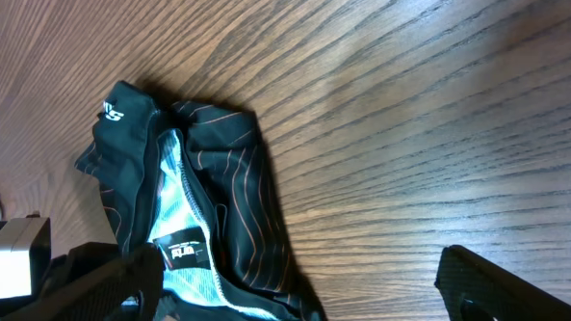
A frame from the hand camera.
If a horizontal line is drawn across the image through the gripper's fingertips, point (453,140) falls above it.
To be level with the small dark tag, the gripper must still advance 103 mm.
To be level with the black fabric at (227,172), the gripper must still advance 99 mm.
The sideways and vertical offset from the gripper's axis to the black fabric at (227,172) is 46 mm left and 25 mm down.
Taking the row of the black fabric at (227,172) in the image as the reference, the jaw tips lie below it.
